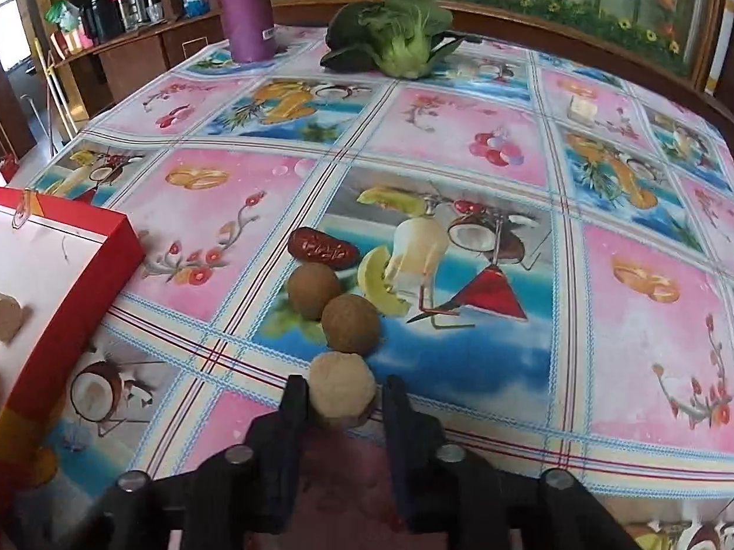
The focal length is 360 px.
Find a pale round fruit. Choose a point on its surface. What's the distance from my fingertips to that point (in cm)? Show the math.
Where the fingertips would meet: pixel (347, 391), depth ~ 12.9 cm
Pale round fruit: pixel (342, 387), depth ~ 11.3 cm
Forward = object depth - fingertip depth = 11.3 - 12.9 = -1.6 cm
Right of the fingertips ~ -0.2 cm
Down from the fingertips ~ -0.6 cm
Straight-line distance = sqrt(forward**2 + right**2 + down**2) = sqrt((-1.6)**2 + (-0.2)**2 + (-0.6)**2) = 1.7 cm
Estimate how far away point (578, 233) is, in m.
0.174
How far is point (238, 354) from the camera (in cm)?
14.2
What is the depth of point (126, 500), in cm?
5.7
